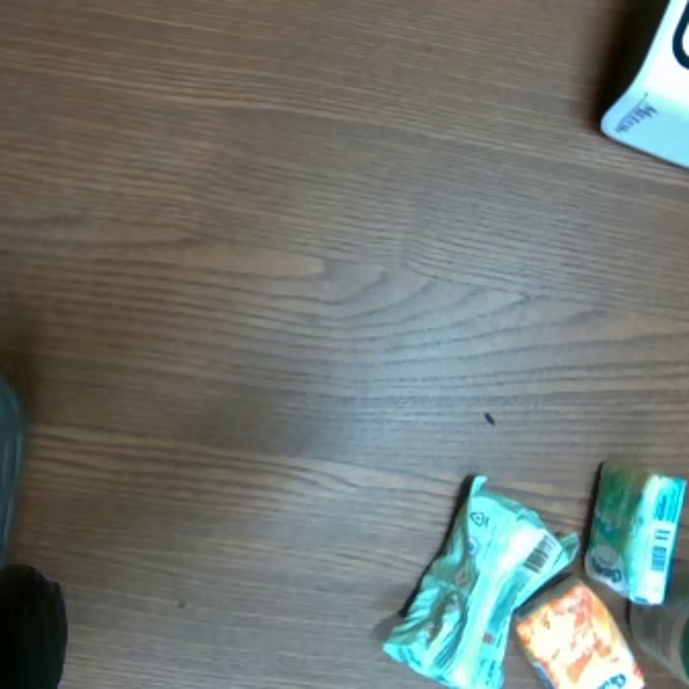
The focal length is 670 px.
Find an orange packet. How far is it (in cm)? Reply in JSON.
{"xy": [569, 636], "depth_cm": 40.5}
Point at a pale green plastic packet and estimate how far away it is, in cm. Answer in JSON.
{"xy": [505, 552], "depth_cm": 39.7}
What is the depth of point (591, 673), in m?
0.406
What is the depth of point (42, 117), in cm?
39.1
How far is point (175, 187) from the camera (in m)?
0.401
